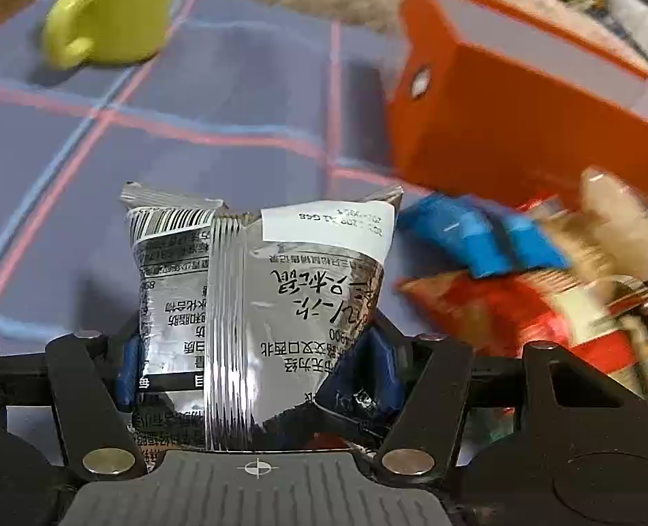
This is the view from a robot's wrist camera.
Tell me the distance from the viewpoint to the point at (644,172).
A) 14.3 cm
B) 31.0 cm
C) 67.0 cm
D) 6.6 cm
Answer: B
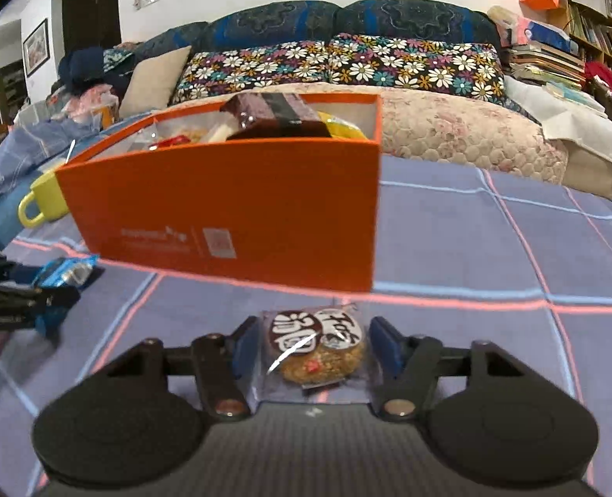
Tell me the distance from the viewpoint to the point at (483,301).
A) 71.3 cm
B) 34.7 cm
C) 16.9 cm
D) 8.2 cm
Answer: C
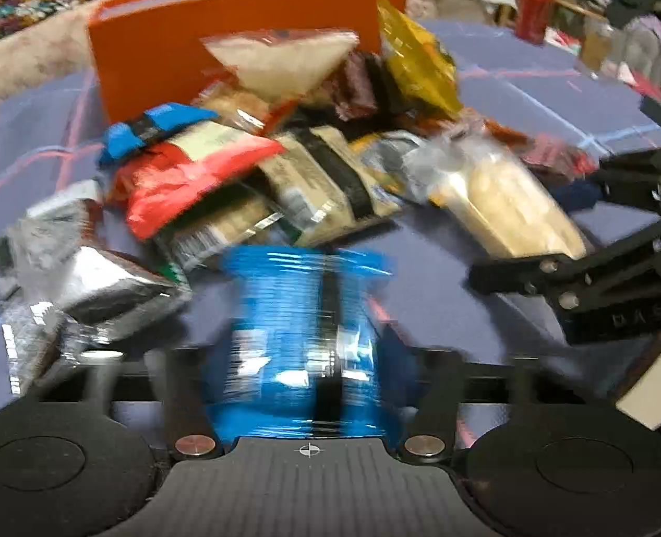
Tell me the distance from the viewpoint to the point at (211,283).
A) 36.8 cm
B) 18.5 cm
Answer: B
